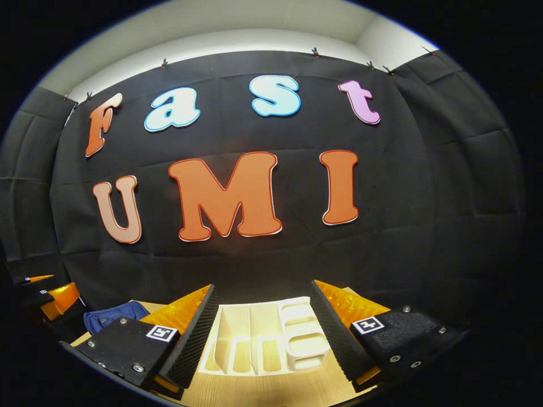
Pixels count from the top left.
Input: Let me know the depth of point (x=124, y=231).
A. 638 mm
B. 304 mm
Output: A
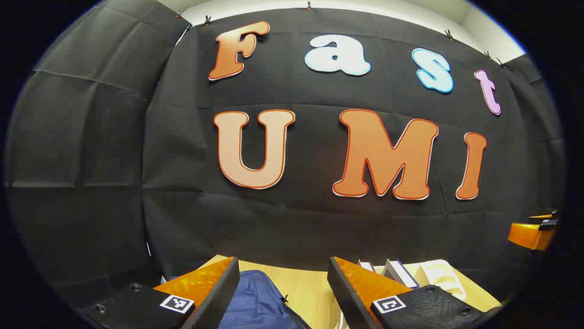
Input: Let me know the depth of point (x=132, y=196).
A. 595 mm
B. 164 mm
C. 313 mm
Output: A
